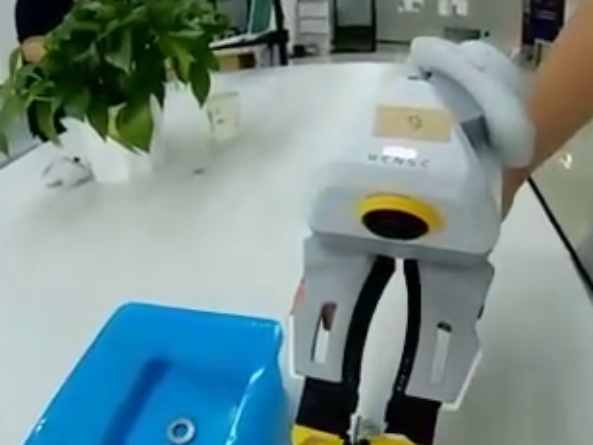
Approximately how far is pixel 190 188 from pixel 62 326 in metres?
0.290

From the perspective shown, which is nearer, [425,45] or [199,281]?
[425,45]

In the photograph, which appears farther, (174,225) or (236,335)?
(174,225)

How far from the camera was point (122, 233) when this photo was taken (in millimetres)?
478

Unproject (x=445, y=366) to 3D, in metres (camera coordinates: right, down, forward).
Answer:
(0.061, 0.060, 0.154)

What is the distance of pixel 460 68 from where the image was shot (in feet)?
0.442

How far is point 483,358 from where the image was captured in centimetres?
25.3

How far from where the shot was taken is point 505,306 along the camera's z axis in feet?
0.969

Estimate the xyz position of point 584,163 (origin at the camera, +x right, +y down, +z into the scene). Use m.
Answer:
(2.090, -0.484, 2.437)

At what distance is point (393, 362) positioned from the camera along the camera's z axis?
0.264 m

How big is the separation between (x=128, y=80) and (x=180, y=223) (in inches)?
8.69

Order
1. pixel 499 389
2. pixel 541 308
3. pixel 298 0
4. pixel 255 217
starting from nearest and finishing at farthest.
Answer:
pixel 499 389 → pixel 541 308 → pixel 255 217 → pixel 298 0

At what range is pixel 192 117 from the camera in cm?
97.7

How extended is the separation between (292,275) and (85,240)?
28.8cm

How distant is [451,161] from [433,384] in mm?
92

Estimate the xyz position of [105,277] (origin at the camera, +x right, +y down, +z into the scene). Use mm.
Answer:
(-204, 54, 396)

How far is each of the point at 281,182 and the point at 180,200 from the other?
0.459 feet

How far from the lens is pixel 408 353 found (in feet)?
0.532

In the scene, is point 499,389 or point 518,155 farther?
point 499,389

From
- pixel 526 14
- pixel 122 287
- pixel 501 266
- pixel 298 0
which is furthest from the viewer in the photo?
pixel 298 0

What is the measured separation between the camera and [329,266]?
0.603 ft

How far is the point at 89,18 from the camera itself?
511 millimetres

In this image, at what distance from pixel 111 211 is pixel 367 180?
50.1 cm
